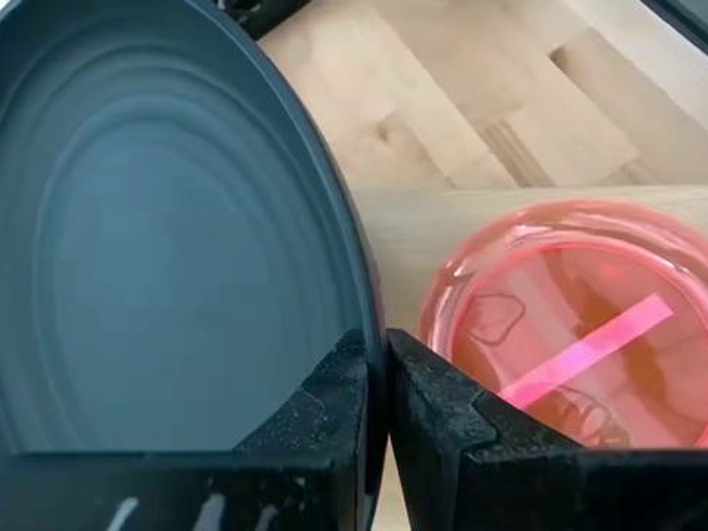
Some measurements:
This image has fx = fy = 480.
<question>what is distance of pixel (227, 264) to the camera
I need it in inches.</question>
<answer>5.7</answer>
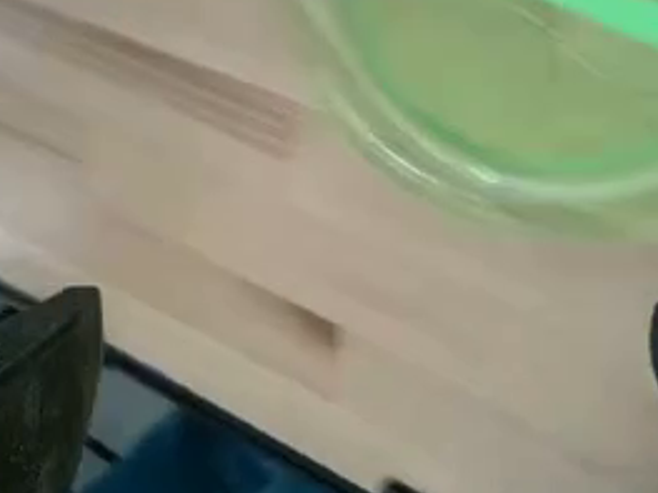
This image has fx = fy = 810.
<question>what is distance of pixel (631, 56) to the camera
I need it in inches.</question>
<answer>8.6</answer>
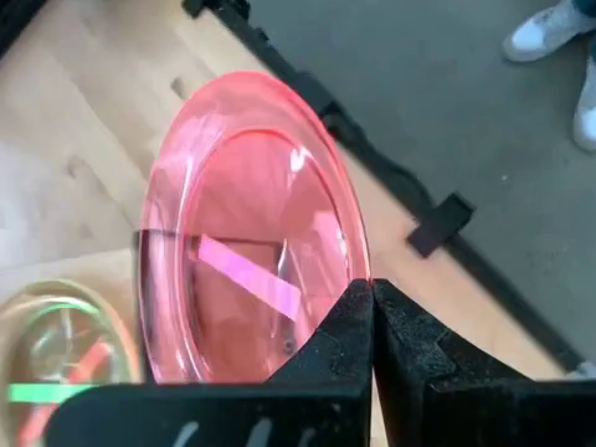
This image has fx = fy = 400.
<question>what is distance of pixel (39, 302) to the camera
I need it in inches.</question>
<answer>12.1</answer>
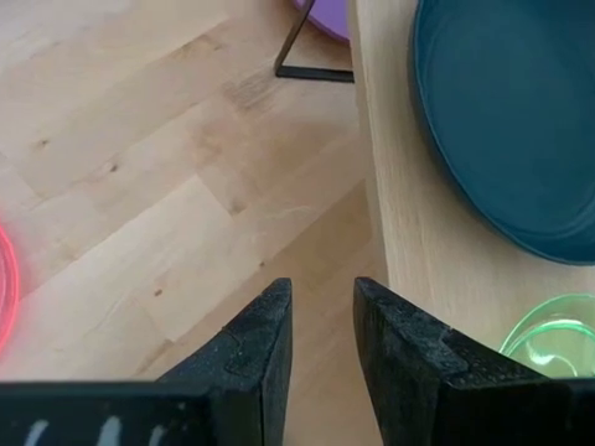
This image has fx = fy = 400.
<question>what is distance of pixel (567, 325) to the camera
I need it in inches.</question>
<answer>9.8</answer>
